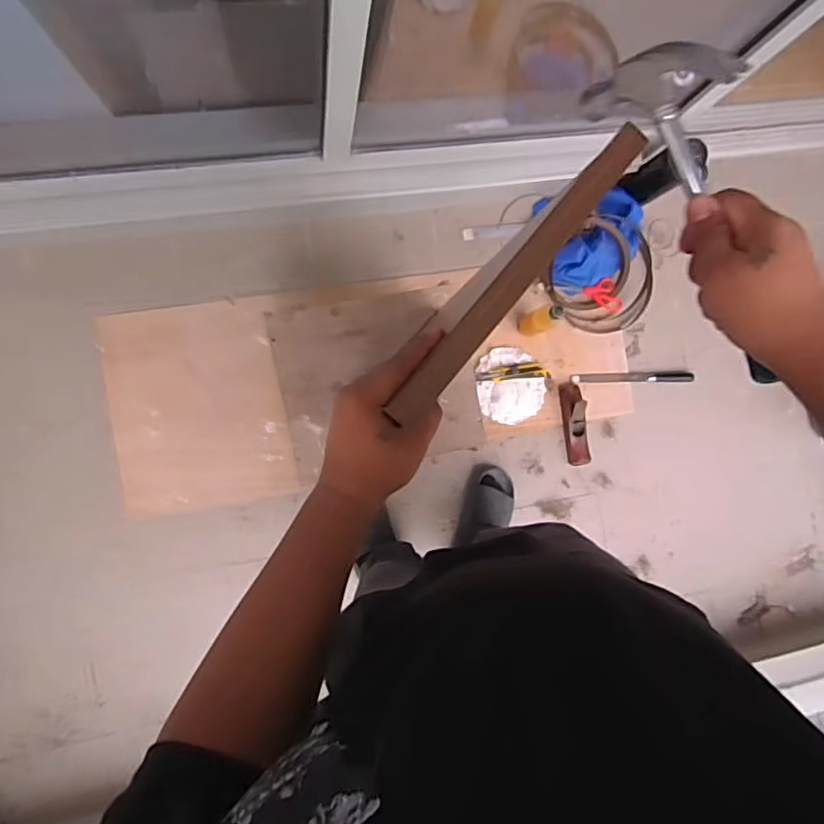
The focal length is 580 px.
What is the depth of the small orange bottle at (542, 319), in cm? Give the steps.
Edges: (517, 329), (562, 311)
Real size ≈ 10.9 cm
Size in the image = sqrt((562 - 517)^2 + (329 - 311)^2) = 48 px
Distance from the camera = focal length * real size / size in the image = 580 * 10.9 / 48 = 131.7 cm
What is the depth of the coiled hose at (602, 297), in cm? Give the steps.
Edges: (597, 215), (597, 334)
Real size ≈ 29.7 cm
Size in the image = 334 - 215 = 119 px
Distance from the camera = focal length * real size / size in the image = 580 * 29.7 / 119 = 144.8 cm
